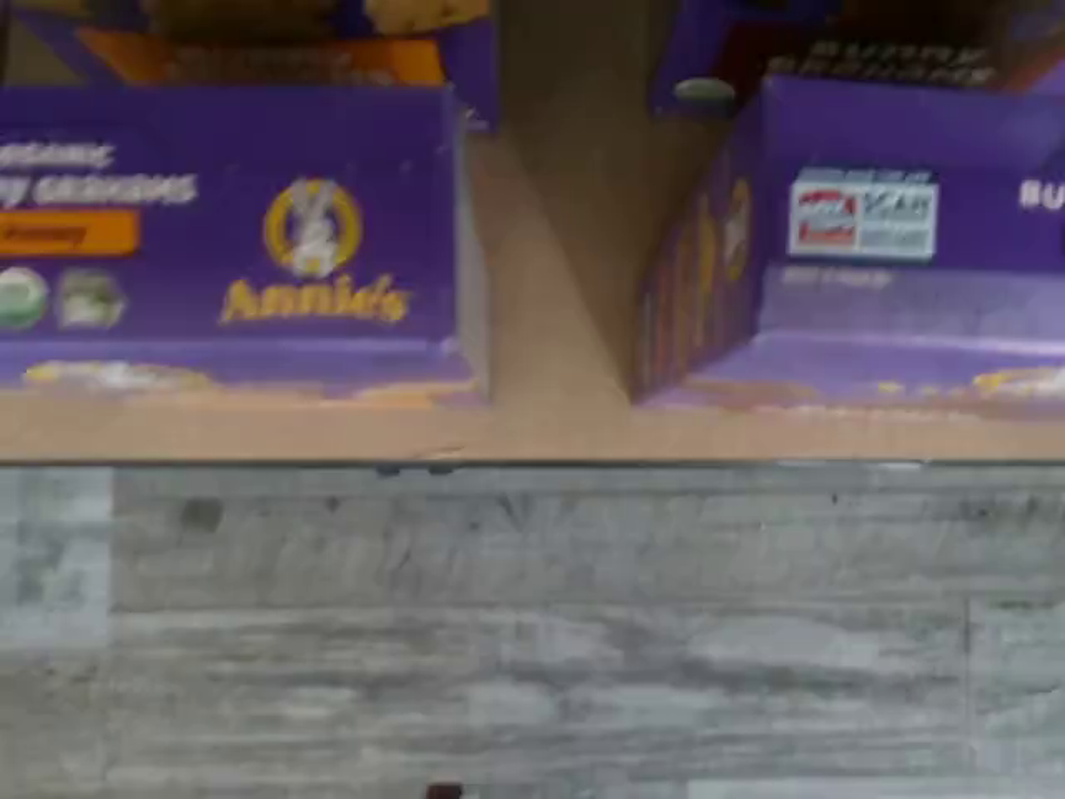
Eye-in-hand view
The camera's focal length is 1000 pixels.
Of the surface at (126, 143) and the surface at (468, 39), the surface at (126, 143) is higher.
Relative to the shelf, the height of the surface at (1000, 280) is 20.2 cm.
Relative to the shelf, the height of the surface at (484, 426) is 0.0 cm.
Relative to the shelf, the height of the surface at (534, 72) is 0.0 cm.
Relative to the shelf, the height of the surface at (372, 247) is 20.1 cm.
